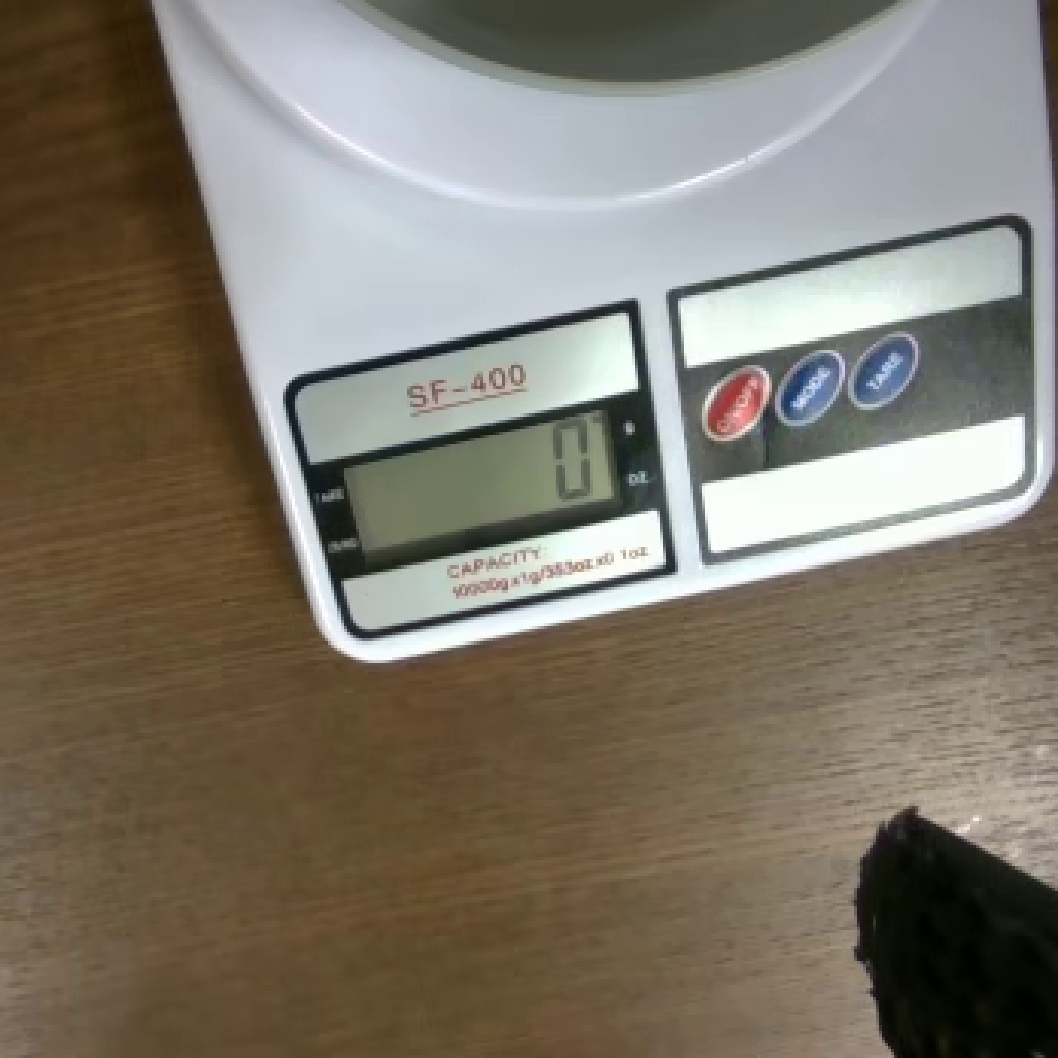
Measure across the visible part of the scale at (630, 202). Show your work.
Real size ≈ 15.5 cm
Edges: (235, 311), (1053, 311)
Size in the image = 1053 − 235 = 818 px
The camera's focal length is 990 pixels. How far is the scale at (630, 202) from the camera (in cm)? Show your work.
Distance from the camera = focal length × real size ÷ size in the image = 990 × 15.5 ÷ 818 = 18.8 cm
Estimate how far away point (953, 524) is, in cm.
19.9
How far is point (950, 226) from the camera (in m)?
0.18
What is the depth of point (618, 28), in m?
0.18
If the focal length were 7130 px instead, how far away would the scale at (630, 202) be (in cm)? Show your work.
Distance from the camera = focal length × real size ÷ size in the image = 7130 × 15.5 ÷ 818 = 135.1 cm
